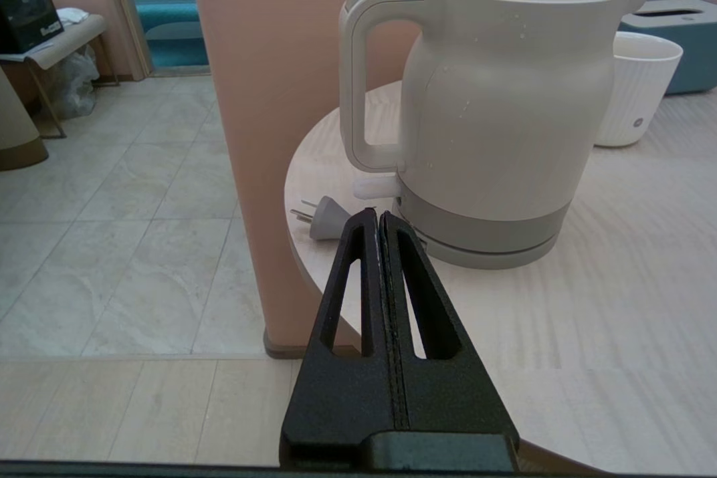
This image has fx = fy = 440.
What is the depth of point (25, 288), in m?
1.409
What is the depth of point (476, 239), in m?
0.327
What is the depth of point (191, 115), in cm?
236.1
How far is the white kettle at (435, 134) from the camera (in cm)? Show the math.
Actual size: about 17.2 cm
Edge pixels: (341, 134), (596, 134)
Size in pixels = 596 - 341 = 255 px
Distance = focal length * actual size / size in pixels = 440 * 17.2 / 255 = 29.7 cm
